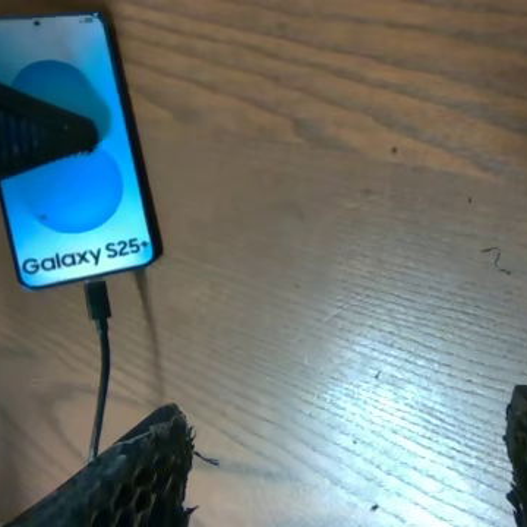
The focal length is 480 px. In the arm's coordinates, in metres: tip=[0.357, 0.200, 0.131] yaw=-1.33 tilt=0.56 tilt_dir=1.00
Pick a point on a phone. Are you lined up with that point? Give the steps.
Phone: pixel (78, 210)
Spot straight below the gripper: (449, 326)
Error right in the image ≈ -0.212 m
Error up in the image ≈ 0.057 m
Image right, in the arm's axes = (cos(yaw), sin(yaw)) = (cos(-1.33), sin(-1.33)) = (0.238, -0.971)
Image up, in the arm's axes = (-sin(yaw), cos(yaw)) = (0.971, 0.238)
Move = error right · image right + error up · image up = -0.212 · (0.238, -0.971) + 0.057 · (0.971, 0.238) = (0.005, 0.219) m
New position = tip + move = (0.357, 0.200) + (0.005, 0.219) = (0.362, 0.419) m
Length of the move = √(0.005² + 0.219²) = 0.219 m
Lined up (within 0.02 m)? 0.219 ≥ 0.02, so no
